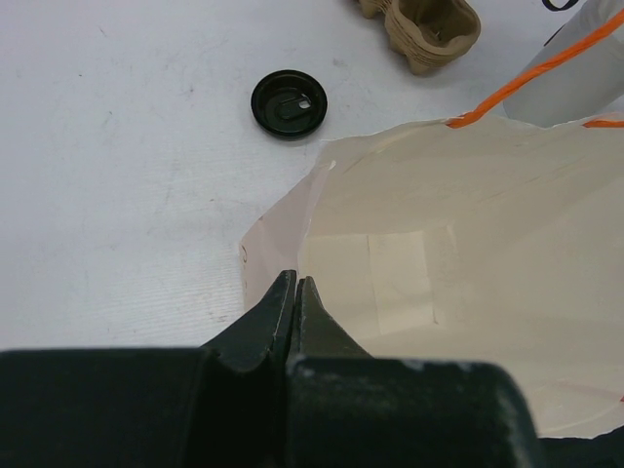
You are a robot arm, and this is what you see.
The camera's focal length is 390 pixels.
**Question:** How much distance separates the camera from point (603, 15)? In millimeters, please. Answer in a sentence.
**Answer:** The estimated depth of point (603, 15) from the camera is 393mm.

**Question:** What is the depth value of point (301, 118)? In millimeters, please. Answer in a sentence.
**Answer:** The depth of point (301, 118) is 465mm.

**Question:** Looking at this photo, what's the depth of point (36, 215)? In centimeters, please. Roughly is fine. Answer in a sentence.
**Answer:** Measured from the camera, point (36, 215) is 39cm away.

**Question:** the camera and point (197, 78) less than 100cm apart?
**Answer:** Yep.

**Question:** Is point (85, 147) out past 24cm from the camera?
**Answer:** Yep.

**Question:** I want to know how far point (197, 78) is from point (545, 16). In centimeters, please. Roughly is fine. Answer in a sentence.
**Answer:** The vector from point (197, 78) to point (545, 16) has a length of 54cm.

